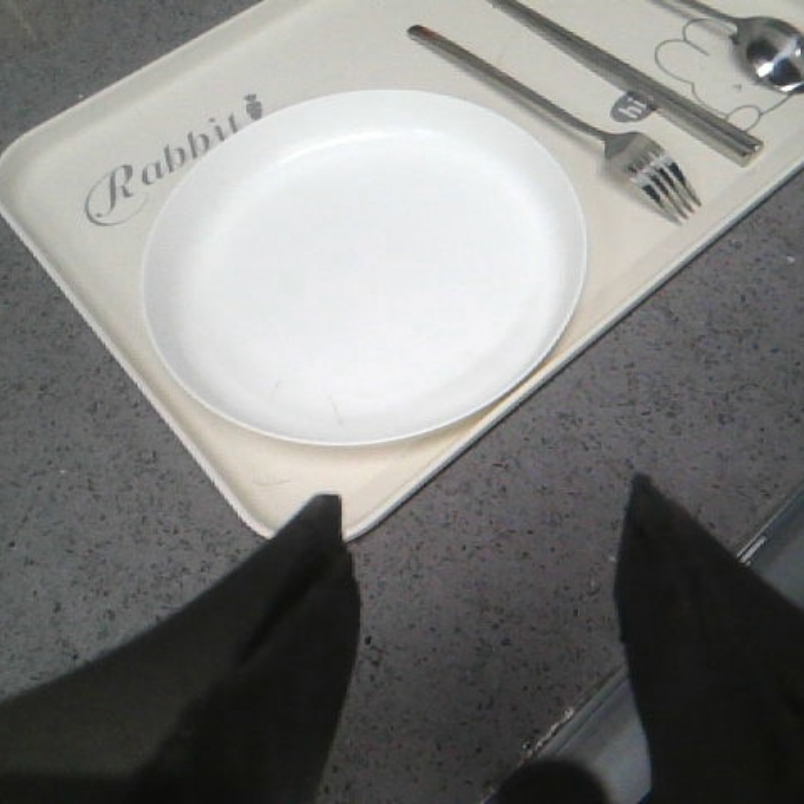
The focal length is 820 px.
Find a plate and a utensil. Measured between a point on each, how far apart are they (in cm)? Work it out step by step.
Plate: pixel (364, 267), depth ≈ 35.7 cm
Utensil: pixel (639, 159), depth ≈ 36.2 cm
Gap in the image plane ≈ 12.9 cm
Depth gap = 36.2 - 35.7 = 0.5 cm
Straight-line distance = sqrt(gap in the image plane^2 + depth gap^2) = sqrt(12.9^2 + 0.5^2) = 12.9 cm
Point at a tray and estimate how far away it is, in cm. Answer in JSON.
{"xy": [81, 185], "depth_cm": 39.0}
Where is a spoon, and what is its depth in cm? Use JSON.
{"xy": [773, 49], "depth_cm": 40.3}
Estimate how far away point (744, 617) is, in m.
0.085
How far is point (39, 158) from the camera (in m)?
0.395
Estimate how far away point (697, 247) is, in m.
0.351
